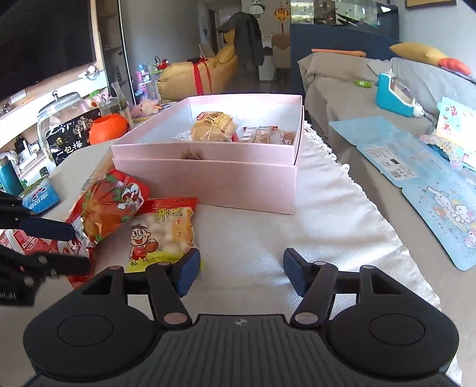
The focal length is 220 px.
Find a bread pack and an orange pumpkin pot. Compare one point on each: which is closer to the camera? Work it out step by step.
Bread pack: pixel (213, 126), depth ≈ 29.1 cm
Orange pumpkin pot: pixel (108, 129), depth ≈ 58.2 cm
Comparison: 29.1 < 58.2
Closer to the camera: bread pack
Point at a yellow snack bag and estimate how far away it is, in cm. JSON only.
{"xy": [160, 235], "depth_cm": 16.9}
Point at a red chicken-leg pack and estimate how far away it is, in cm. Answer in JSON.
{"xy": [110, 208], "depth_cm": 17.6}
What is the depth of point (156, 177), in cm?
21.6
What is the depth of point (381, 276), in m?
0.07
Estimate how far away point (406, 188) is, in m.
0.34
